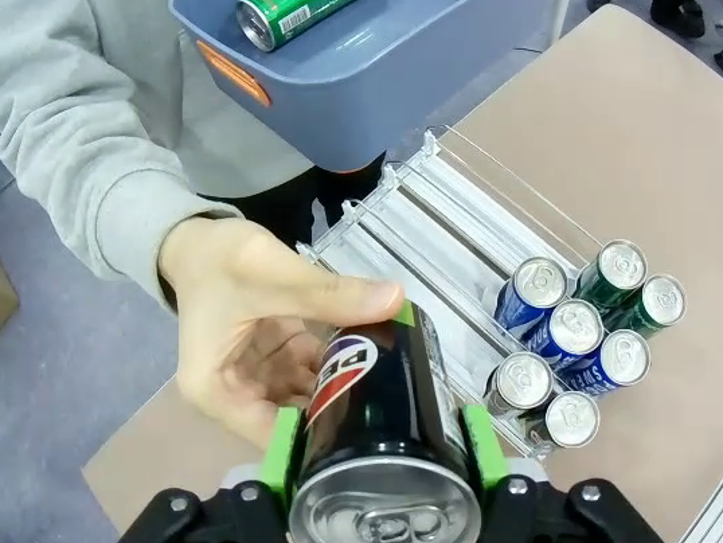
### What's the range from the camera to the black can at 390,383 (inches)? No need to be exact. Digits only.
5

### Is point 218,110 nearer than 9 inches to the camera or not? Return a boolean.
false

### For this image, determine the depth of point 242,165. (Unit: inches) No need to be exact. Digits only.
24

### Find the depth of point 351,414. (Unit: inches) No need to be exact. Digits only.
5

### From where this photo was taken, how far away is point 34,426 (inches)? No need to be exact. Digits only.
56

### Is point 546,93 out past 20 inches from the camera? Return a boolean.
true

